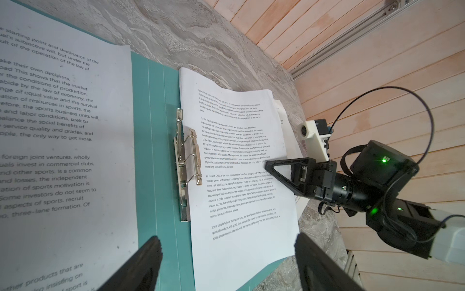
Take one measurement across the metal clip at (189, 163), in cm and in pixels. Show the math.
Real size ≈ 3.0 cm
Opposite edges: (176, 165), (200, 163)
Size in pixels = √((200 - 176)² + (165 - 163)²) = 24 px
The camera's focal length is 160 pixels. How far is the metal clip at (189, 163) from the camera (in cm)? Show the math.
Distance from the camera = focal length · real size / size in pixels = 160 · 3.0 / 24 = 20.0 cm
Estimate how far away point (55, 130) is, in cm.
13.8
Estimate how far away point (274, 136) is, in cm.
38.4
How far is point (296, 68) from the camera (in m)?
0.746
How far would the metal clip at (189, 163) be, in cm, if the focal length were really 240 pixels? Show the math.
Distance from the camera = focal length · real size / size in pixels = 240 · 3.0 / 24 = 30.0 cm
